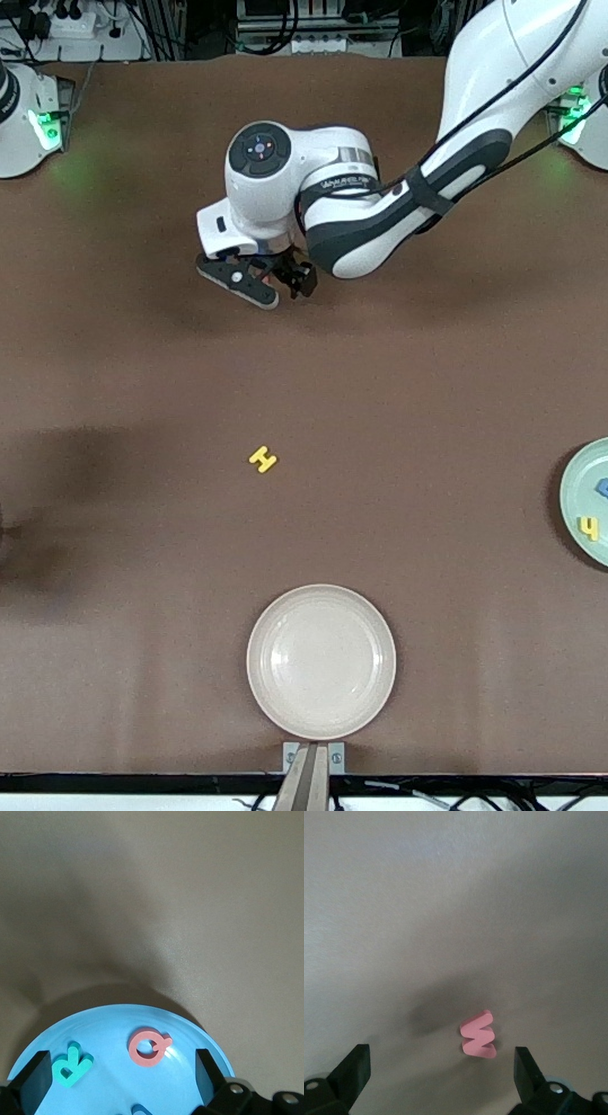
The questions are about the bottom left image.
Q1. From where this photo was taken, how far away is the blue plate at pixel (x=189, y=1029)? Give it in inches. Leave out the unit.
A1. 7.8

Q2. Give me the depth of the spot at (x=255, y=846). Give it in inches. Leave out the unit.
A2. 8.0

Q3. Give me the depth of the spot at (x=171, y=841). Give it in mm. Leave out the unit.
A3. 194

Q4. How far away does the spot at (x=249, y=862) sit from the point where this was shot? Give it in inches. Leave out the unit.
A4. 8.1

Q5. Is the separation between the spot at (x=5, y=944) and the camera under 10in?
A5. Yes

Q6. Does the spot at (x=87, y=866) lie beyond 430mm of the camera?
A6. No

